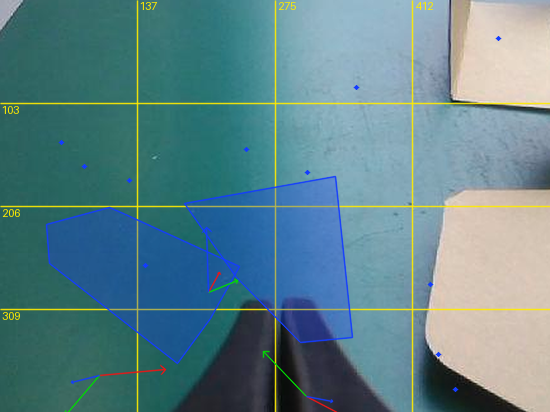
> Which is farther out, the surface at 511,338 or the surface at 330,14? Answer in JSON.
{"answer": "surface at 330,14"}
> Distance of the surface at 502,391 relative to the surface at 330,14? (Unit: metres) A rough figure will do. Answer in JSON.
{"answer_m": 0.44}
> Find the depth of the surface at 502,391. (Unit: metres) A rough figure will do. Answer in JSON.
{"answer_m": 0.30}
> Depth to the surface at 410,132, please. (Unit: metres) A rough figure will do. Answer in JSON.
{"answer_m": 0.47}
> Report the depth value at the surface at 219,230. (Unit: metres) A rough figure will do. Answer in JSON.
{"answer_m": 0.40}
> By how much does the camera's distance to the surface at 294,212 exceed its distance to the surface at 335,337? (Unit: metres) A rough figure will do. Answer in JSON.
{"answer_m": 0.07}
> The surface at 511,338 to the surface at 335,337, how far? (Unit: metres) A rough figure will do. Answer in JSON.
{"answer_m": 0.09}
